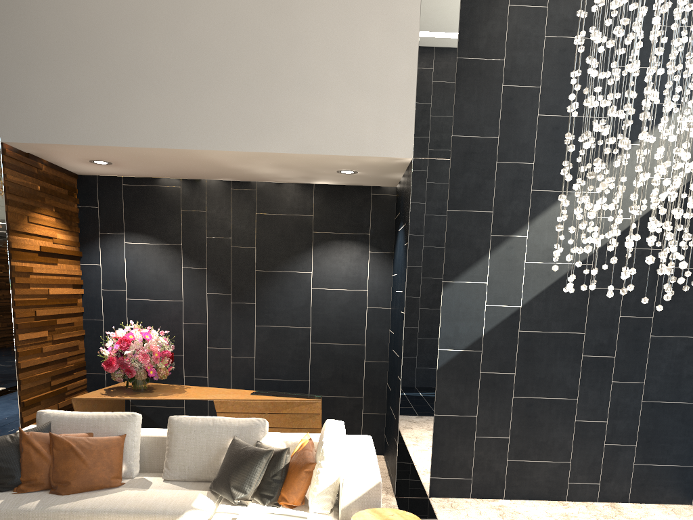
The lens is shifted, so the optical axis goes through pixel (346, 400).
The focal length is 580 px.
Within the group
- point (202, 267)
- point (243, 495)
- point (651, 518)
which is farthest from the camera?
point (202, 267)

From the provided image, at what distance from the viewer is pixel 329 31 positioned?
4414 millimetres

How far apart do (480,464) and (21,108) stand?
464 centimetres

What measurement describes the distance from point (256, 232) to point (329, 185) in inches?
34.4

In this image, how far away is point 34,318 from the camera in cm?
511

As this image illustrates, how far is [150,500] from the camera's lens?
366 centimetres

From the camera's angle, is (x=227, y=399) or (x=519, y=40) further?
(x=227, y=399)

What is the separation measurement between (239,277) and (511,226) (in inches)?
109

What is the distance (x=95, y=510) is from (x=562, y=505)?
12.1ft

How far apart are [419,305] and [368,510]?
208cm

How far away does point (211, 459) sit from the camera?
13.1ft

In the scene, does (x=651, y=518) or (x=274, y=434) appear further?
(x=651, y=518)

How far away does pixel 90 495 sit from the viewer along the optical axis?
12.2ft

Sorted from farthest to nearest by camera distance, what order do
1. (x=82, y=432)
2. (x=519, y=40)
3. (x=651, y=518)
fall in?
(x=651, y=518) > (x=519, y=40) > (x=82, y=432)

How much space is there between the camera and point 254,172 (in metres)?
5.38

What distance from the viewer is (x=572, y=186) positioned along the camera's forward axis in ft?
15.2

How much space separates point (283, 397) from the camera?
555cm

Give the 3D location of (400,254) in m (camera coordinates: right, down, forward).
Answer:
(0.49, -1.32, 5.29)

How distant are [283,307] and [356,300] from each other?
2.50ft

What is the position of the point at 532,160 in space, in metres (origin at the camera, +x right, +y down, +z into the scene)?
(1.46, -1.89, 4.60)

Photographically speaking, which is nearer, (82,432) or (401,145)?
(82,432)

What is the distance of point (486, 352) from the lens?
488 centimetres

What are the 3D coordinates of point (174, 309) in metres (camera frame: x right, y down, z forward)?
(-1.78, -0.95, 6.06)
